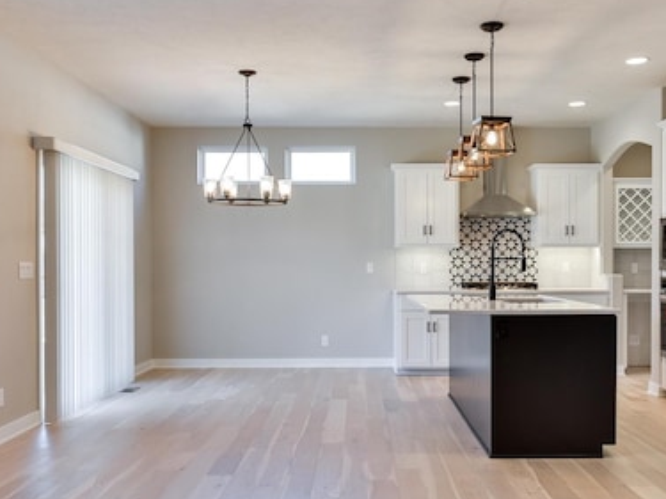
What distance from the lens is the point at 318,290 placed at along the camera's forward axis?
7606 mm

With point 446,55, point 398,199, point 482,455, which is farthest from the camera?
point 398,199

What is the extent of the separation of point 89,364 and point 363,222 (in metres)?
3.34

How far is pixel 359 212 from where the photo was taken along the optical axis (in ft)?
24.9

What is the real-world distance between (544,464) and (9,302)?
3728 mm

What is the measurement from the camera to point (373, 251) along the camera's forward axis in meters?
7.59

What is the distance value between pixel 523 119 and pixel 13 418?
5.73 meters

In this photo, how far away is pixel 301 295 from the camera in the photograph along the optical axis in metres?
7.62

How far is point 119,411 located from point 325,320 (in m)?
2.75

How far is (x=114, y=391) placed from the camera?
6.24m

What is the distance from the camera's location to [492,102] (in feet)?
20.0

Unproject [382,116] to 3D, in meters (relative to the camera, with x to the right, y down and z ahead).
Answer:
(0.54, -1.43, 7.07)

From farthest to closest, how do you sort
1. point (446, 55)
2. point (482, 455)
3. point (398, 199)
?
point (398, 199) → point (446, 55) → point (482, 455)

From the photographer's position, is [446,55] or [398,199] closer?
[446,55]

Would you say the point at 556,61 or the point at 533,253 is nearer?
the point at 556,61

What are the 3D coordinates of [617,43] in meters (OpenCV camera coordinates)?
(2.03, -1.47, 4.62)

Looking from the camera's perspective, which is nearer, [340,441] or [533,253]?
[340,441]

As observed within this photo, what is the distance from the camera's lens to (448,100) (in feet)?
20.6

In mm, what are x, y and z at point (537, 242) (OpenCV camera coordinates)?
(2316, -79, 7310)

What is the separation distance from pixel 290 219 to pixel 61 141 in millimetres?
2967

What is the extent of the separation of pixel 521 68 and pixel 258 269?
3.77 metres

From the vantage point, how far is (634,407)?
210 inches

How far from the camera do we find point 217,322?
7.66 meters
